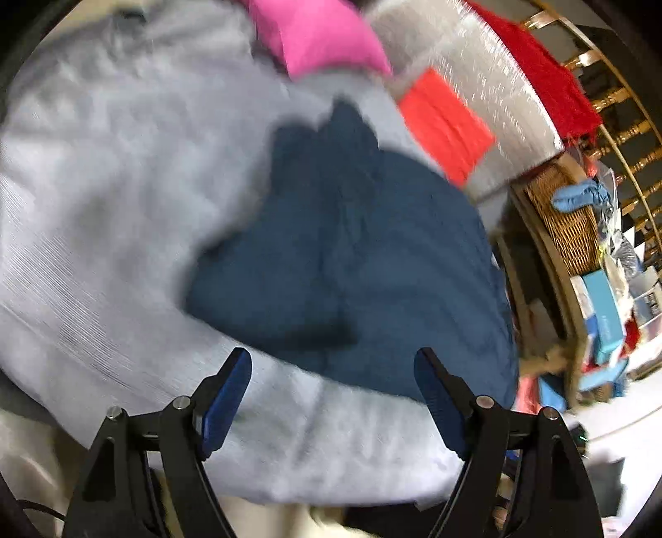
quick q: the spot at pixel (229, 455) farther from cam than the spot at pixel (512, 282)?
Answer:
no
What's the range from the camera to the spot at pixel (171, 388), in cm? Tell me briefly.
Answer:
The spot at pixel (171, 388) appears at a camera distance of 10.2 cm.
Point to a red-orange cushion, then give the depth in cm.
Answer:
(447, 123), 68.7 cm
